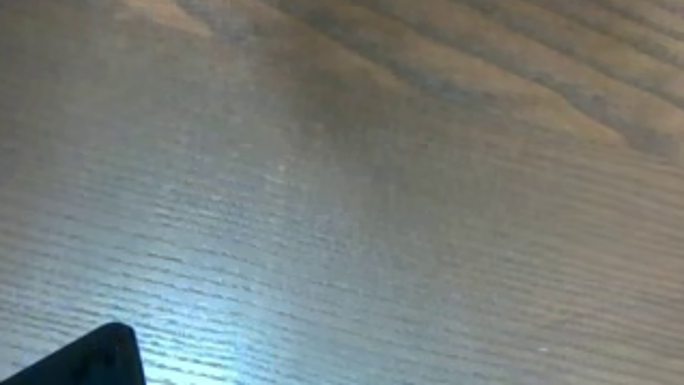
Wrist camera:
> Need depth of the point at column 119, row 371 from the camera. Round it. Tell me briefly.
10 centimeters, roughly.
> distance from camera to the point at column 394, row 78? Round it. Tell me briefly.
Maybe 26 centimeters.
> How much distance separates the camera from the point at column 160, row 16? Round it. Answer in a sentence.
It's roughly 25 centimeters from the lens.
> What is the depth value of the point at column 351, row 97? Round it. Tell me briefly.
26 centimeters or so.
> Need depth of the point at column 442, row 293 from the camera. Round it. Tell me briefly.
Estimated at 26 centimeters.
> How much distance separates the camera from the point at column 556, row 381? Round it. Tell me briefly.
Roughly 27 centimeters.
> In this picture, how far from the camera is the point at column 95, row 196? Round it. Answer in a sentence.
It's 25 centimeters away.
